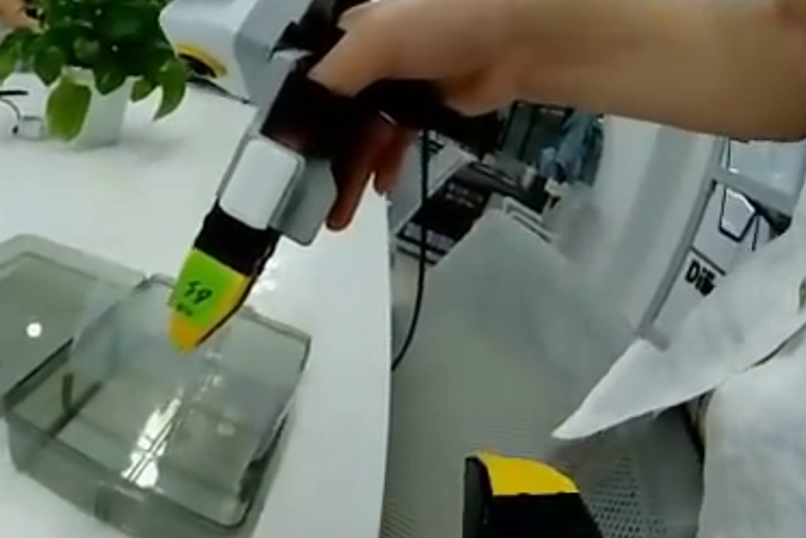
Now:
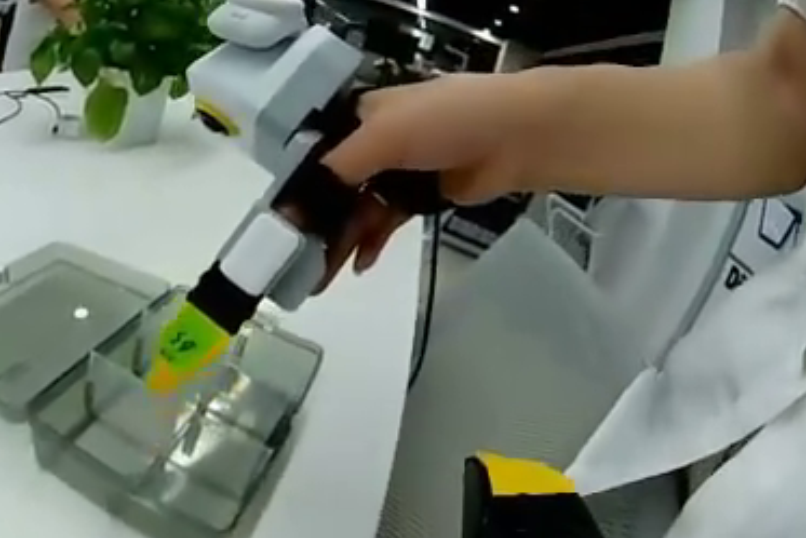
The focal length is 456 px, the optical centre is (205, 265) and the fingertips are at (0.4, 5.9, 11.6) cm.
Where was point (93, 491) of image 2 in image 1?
[77, 491]
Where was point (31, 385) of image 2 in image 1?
[4, 380]
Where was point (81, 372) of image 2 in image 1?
[56, 365]
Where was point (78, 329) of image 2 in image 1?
[51, 322]
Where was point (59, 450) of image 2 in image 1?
[38, 447]
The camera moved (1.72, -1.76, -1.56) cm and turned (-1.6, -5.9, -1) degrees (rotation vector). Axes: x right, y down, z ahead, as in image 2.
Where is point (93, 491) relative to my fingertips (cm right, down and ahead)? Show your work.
Match in image 1: (77, 491)
Lens distortion: large, but it mostly cancels out here
Corrected for the turn = (77, 491) rotated by (1.6, 5.9, 1) degrees = (124, 469)
Shift in x = 124 - 93 = 31 px
Pixels from centre = 124 - 205 = -81 px
Depth = (focal length * move right - pixels from centre * move ahead) / shift = (456 * 1.72 - (-81) * (-1.56)) / 31 = (784.32 - 126.36) / 31 = 657.96 / 31 = 21.2 cm
Right of the camera ≈ -5.8 cm
Down from the camera ≈ 11.8 cm
From the fingertips = (right, down, depth) - fingertips = (-5.8, 11.8, 21.2) - (0.4, 5.9, 11.6) = (-6.2, 5.9, 9.6) cm
If I closed now, would that point be between the fingertips? no
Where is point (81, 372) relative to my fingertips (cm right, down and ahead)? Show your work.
Match in image 1: (56, 365)
Lens distortion: small
Corrected for the turn = (56, 365) rotated by (1.6, 5.9, 1) degrees = (106, 347)
Shift in x = 106 - 81 = 25 px
Pixels from centre = 106 - 205 = -99 px
Depth = (focal length * move right - pixels from centre * move ahead) / shift = (456 * 1.72 - (-99) * (-1.56)) / 25 = (784.32 - 154.44) / 25 = 629.88 / 25 = 25.2 cm
Right of the camera ≈ -7.2 cm
Down from the camera ≈ 6.2 cm
From the fingertips = (right, down, depth) - fingertips = (-7.2, 6.2, 25.2) - (0.4, 5.9, 11.6) = (-7.6, 0.3, 13.6) cm
If I closed now, would that point be between the fingertips? no
